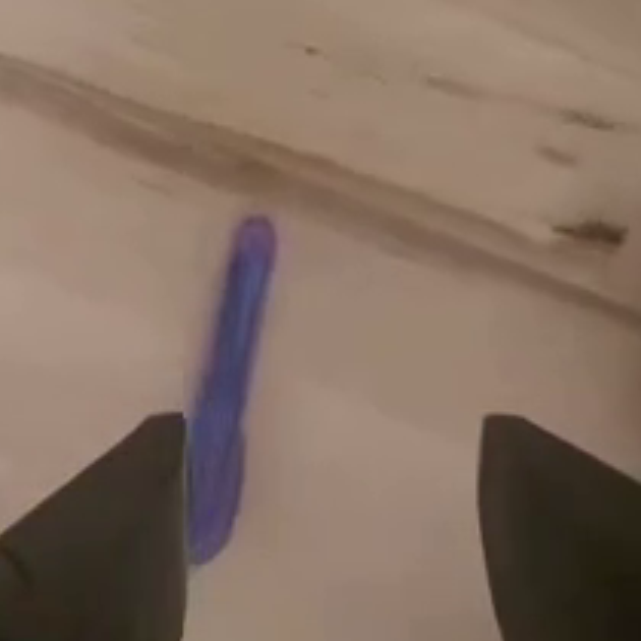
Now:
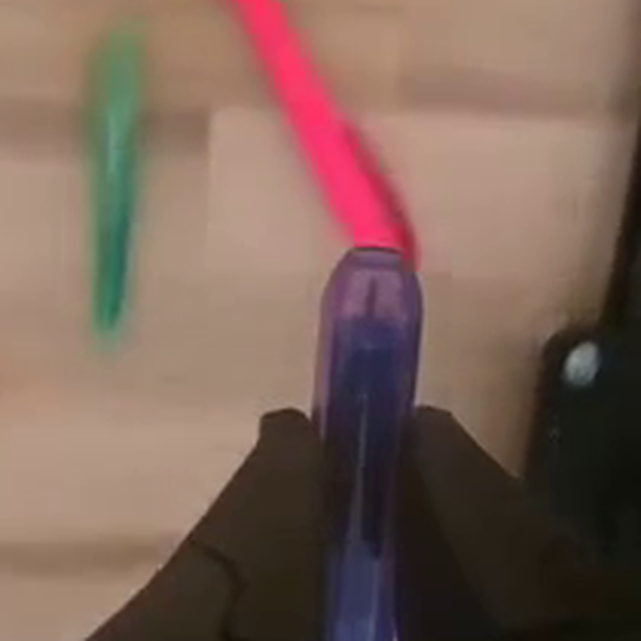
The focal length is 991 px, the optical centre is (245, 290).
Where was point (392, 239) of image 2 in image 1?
out of view
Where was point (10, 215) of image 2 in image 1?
out of view
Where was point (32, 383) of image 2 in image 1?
out of view
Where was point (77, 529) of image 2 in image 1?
[200, 94]
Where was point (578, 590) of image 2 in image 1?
on the gripper
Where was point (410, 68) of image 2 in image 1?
out of view
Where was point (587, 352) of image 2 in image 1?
out of view
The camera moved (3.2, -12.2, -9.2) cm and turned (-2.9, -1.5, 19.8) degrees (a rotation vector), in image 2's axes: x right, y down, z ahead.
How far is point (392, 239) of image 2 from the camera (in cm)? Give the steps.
Same point in image 1: out of view, so can't triangulate
Depth ≈ 27.2 cm
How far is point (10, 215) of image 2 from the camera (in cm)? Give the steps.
Same point in image 1: out of view, so can't triangulate
Depth ≈ 26.7 cm
